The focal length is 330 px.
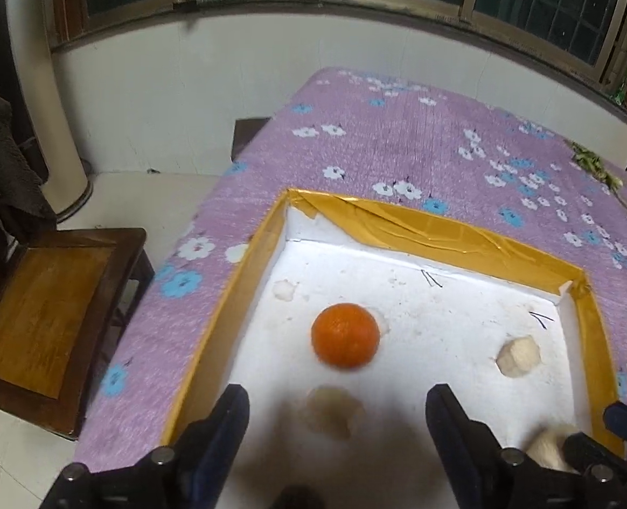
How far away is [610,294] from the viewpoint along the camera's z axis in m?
0.222

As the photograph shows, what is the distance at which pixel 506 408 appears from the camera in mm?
153

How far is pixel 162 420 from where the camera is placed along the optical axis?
138mm

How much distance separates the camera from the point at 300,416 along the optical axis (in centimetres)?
15.0

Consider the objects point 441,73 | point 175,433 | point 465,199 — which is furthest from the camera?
point 441,73

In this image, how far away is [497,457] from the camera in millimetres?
63

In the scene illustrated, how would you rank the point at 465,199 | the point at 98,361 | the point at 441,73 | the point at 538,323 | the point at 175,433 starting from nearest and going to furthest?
the point at 175,433 < the point at 538,323 < the point at 465,199 < the point at 98,361 < the point at 441,73

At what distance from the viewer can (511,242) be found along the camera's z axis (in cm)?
19.4

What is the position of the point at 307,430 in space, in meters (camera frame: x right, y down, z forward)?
(-0.004, 0.085, 0.145)

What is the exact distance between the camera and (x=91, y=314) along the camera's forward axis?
1.573 ft

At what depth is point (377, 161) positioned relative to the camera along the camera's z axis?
12.28 inches

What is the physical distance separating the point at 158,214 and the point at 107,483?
147.7cm

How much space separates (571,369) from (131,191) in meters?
1.764

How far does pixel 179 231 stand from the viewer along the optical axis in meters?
1.289

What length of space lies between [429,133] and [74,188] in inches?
67.09

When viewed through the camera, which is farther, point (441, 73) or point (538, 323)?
point (441, 73)

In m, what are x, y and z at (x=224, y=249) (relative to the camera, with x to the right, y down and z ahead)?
(-0.059, -0.004, 0.216)

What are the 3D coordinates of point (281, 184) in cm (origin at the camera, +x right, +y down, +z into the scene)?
(-2.6, -5.9, 27.0)

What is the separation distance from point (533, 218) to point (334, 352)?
10.50 inches

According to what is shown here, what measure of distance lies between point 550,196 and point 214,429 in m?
0.415

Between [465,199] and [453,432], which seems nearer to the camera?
[453,432]

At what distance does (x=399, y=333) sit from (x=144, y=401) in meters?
0.149

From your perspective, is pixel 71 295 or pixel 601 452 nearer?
pixel 601 452
